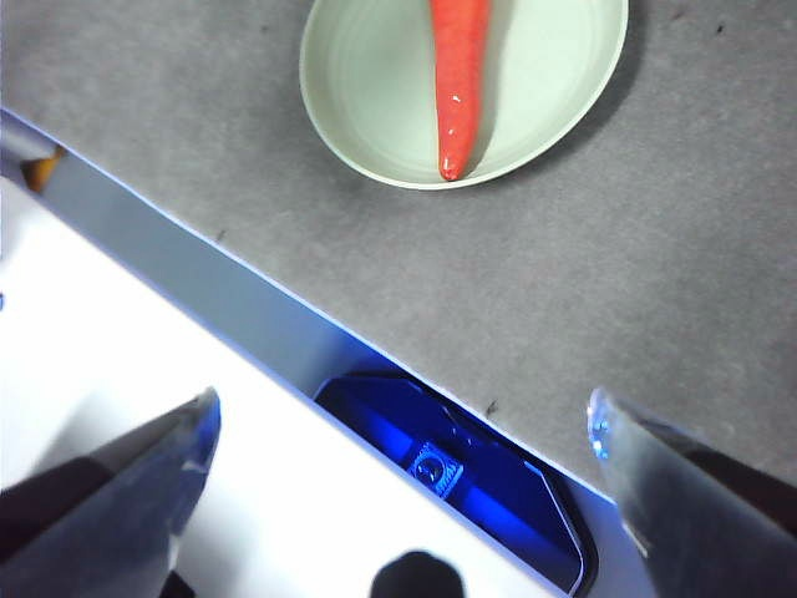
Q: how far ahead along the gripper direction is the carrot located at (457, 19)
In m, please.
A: 0.246 metres
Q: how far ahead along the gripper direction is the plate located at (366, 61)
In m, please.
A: 0.299 metres
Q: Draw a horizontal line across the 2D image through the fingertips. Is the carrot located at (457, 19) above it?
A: Yes
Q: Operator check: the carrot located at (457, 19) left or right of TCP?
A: Right
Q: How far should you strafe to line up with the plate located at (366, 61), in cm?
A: Left by 2.8 centimetres
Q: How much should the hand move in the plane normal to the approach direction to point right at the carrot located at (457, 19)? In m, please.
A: Right by 0.029 metres; up by 0.104 metres
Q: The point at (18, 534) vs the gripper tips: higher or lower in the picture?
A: Lower
